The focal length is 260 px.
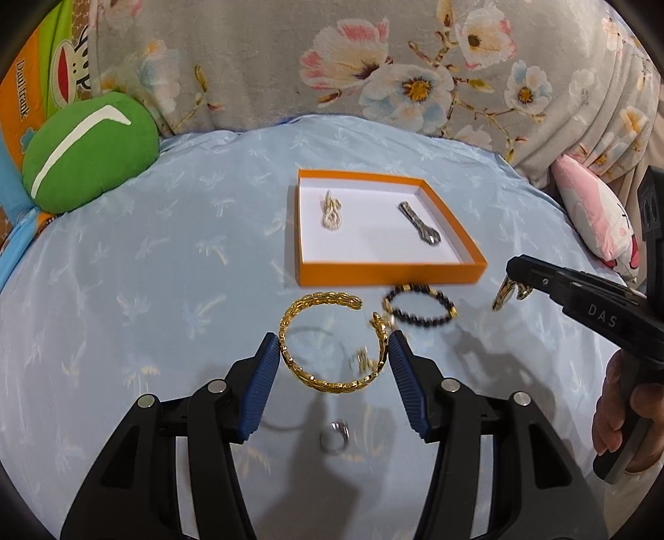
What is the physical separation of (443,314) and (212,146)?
49.9 centimetres

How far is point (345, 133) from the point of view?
1.550 feet

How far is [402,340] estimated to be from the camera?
0.106 metres

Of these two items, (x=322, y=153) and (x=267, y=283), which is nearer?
(x=267, y=283)

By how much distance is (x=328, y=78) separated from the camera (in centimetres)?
43.1

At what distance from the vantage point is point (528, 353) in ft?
0.662

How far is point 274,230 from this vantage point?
0.976 ft

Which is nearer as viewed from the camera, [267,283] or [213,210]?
[267,283]

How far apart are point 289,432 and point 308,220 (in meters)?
0.242

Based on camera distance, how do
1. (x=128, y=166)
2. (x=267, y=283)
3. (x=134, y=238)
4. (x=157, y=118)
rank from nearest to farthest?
(x=267, y=283)
(x=134, y=238)
(x=128, y=166)
(x=157, y=118)

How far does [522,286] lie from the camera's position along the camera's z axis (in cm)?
15.6

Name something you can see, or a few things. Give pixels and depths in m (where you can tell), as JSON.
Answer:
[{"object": "gold leaf bangle", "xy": [320, 366]}, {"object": "grey floral blanket", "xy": [374, 62], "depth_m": 0.399}, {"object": "dark bead bracelet", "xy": [419, 305]}]

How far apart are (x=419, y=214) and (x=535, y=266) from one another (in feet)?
0.776

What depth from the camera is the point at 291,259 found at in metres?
0.265

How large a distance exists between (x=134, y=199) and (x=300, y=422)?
0.415m

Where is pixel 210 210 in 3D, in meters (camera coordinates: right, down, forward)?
(-0.167, -0.081, 0.315)

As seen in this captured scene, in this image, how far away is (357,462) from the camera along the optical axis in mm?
134

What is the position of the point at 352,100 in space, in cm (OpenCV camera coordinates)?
(4.6, -37.8, 48.0)
